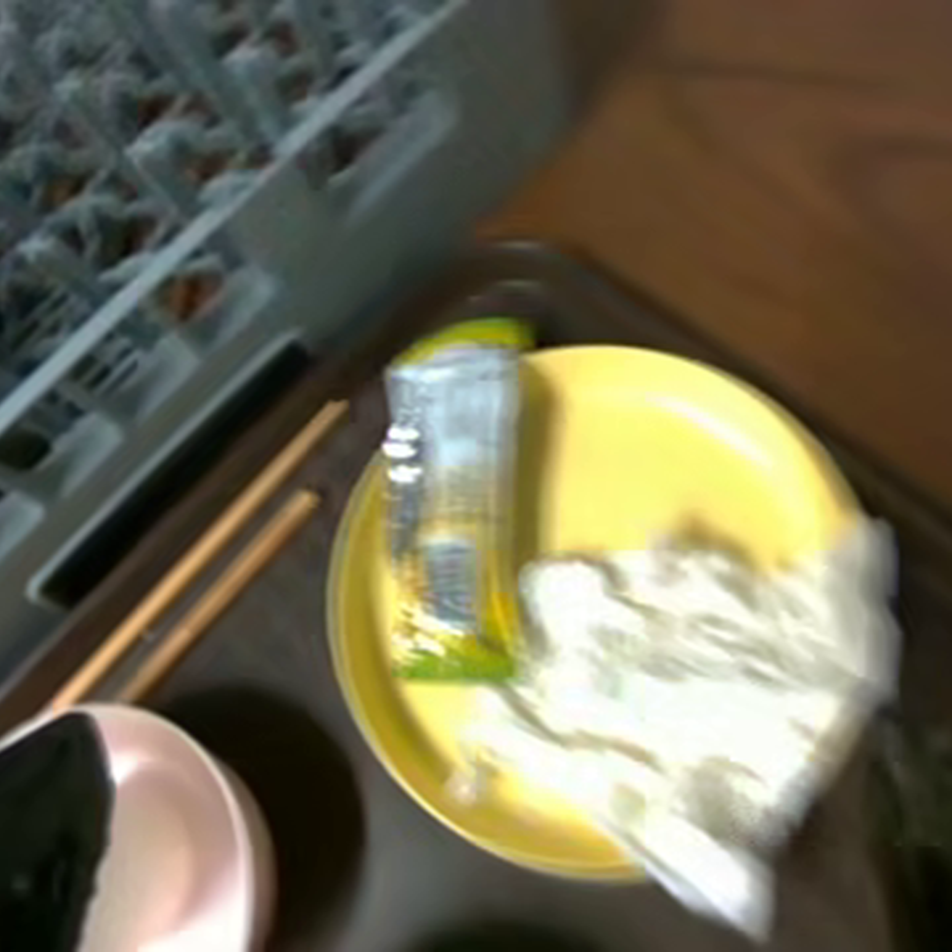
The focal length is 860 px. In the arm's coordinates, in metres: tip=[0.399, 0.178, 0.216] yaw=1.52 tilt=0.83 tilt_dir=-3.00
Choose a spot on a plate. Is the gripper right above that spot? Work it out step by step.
Plate: pixel (662, 450)
Going straight down, the gripper lands at: (596, 804)
Offset right in the image ≈ 0.030 m
Offset up in the image ≈ 0.125 m
Image right, in the arm's axes = (cos(yaw), sin(yaw)) = (cos(1.52), sin(1.52)) = (0.051, 0.999)
Image up, in the arm's axes = (-sin(yaw), cos(yaw)) = (-0.999, 0.051)
Move = offset right · image right + offset up · image up = 0.030 · (0.051, 0.999) + 0.125 · (-0.999, 0.051) = (-0.123, 0.036) m
New position = tip + move = (0.399, 0.178) + (-0.123, 0.036) = (0.276, 0.214) m
Length of the move = √((-0.123)² + 0.036²) = 0.128 m
Lined up (within 0.02 m)? 0.128 ≥ 0.02, so no
